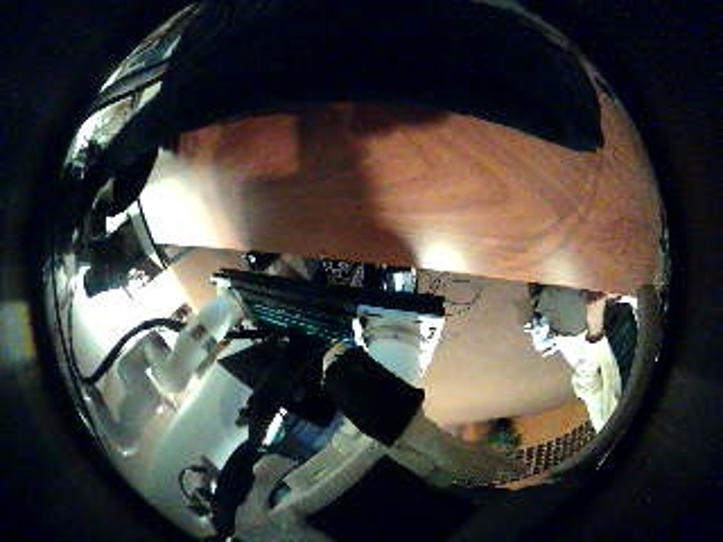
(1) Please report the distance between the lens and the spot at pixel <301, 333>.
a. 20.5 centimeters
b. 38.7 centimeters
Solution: b
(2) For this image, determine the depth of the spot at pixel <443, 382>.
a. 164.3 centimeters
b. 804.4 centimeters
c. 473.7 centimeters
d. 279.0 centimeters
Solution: a
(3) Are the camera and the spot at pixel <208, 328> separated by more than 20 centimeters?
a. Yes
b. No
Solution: a
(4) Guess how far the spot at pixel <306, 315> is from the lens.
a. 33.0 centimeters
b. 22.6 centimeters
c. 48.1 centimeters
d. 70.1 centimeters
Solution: a
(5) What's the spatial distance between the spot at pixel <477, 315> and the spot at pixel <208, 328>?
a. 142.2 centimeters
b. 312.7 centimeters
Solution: a
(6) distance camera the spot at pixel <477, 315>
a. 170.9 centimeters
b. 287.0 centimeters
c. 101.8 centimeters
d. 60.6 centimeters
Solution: c
